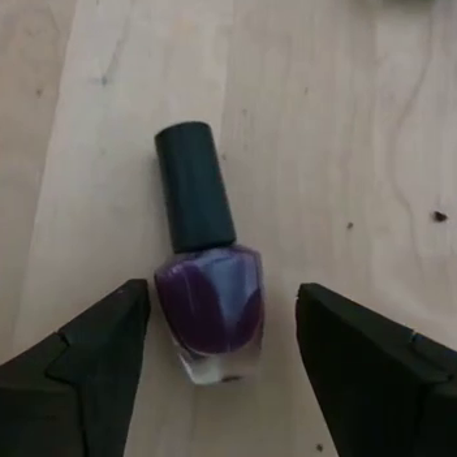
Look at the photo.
The left-right offset of the purple nail polish bottle with respect to the end effector is 0.003 m to the left.
Aiming the tool tip at the dark cap without moving forward requires 0.007 m to the left and 0.030 m up.
The estimated depth of the purple nail polish bottle from the camera is 0.092 m.
